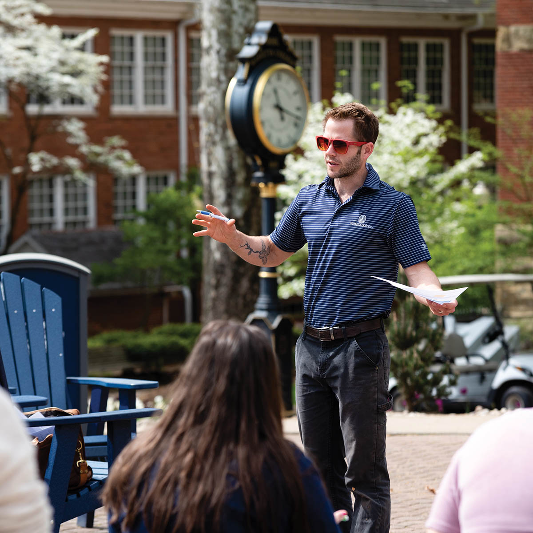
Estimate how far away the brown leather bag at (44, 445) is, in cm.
692.6
